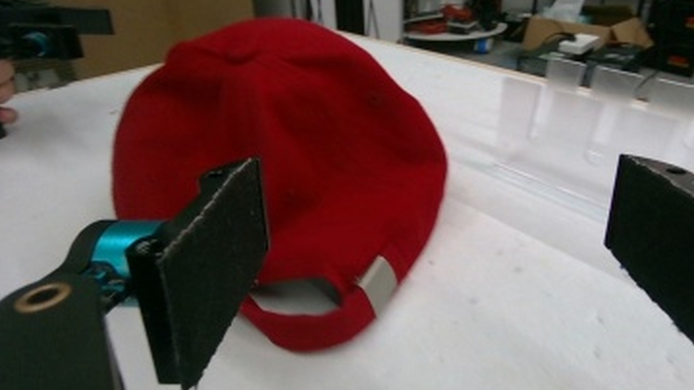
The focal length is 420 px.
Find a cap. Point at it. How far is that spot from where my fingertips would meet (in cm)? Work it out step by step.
Where the fingertips would meet: pixel (426, 186), depth ≈ 11.2 cm
Cap: pixel (293, 138), depth ≈ 20.0 cm
Ahead = object depth − fingertip depth = 20.0 − 11.2 = 8.8 cm
Right of the fingertips ≈ -5.6 cm
Down from the fingertips ≈ -1.8 cm
Total distance = √(ahead² + right² + down²) = √(8.8² + (-5.6)² + (-1.8)²) = 10.6 cm
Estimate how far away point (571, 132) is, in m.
0.26
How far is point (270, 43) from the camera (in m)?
0.21
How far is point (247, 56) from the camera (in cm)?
19.6
